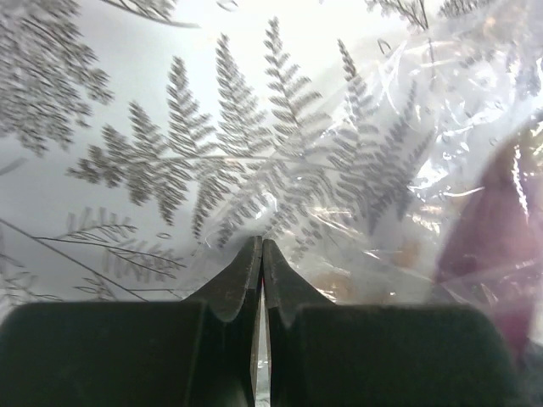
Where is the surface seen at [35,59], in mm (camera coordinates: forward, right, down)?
(98, -69, -44)

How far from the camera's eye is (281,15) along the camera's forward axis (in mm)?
118

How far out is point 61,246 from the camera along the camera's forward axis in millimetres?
122

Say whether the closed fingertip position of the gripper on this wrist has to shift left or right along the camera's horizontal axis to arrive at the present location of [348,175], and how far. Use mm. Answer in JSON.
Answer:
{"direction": "right", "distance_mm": 40}

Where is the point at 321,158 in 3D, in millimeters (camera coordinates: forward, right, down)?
(147, 25, -21)

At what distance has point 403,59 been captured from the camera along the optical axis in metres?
0.14

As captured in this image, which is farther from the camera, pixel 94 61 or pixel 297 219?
pixel 297 219

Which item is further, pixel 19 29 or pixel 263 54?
pixel 263 54

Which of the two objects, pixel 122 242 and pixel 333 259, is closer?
pixel 122 242

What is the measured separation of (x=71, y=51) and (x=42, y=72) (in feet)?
0.04

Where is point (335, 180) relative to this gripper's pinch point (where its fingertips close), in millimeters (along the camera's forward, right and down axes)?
(5, 34, -30)

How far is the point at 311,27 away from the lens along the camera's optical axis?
123 mm

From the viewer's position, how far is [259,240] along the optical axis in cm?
14.4

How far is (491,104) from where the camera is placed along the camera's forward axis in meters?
0.17

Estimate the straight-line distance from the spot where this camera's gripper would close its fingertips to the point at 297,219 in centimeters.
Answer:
2.1

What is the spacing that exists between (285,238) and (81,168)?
0.09 metres

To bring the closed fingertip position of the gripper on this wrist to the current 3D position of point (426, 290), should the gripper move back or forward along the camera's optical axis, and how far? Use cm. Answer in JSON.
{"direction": "forward", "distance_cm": 6.6}

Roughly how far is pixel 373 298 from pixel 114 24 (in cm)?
18.6

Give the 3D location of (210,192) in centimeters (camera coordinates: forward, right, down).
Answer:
(13.5, -2.2, -0.6)

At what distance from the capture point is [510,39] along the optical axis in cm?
15.8

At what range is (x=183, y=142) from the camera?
0.12 m

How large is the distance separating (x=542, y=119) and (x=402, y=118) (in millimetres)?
102

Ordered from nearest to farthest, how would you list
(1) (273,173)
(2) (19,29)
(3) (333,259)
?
(2) (19,29), (1) (273,173), (3) (333,259)

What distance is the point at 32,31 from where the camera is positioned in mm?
96

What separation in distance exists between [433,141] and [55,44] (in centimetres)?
16.2

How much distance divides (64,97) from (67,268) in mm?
63

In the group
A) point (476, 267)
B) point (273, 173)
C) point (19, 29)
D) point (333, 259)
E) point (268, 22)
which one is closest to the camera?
point (19, 29)
